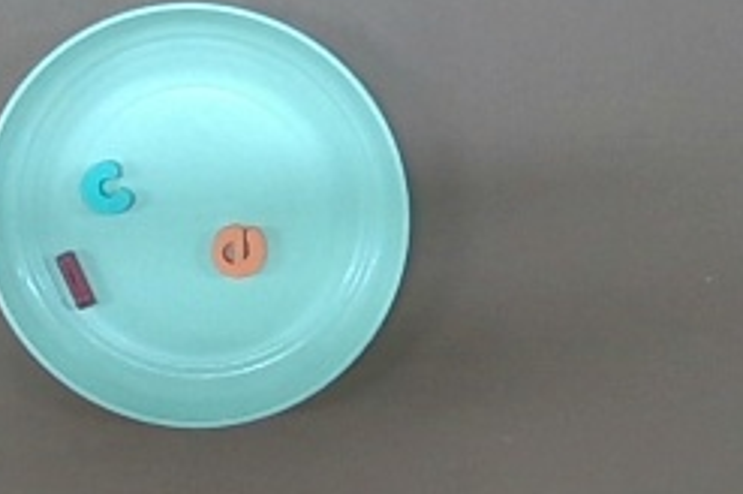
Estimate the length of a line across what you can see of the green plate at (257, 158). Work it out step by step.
Actual size ≈ 19.6 cm
Edges: (194, 4), (194, 426)
Size in pixels = 426 - 4 = 422 px
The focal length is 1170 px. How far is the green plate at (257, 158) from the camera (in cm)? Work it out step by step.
Distance = focal length * actual size / size in pixels = 1170 * 19.6 / 422 = 54.3 cm
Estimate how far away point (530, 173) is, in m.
0.55
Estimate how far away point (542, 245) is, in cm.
56.1
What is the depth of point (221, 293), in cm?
55.9
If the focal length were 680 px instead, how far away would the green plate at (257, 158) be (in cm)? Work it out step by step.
Distance = focal length * actual size / size in pixels = 680 * 19.6 / 422 = 31.6 cm
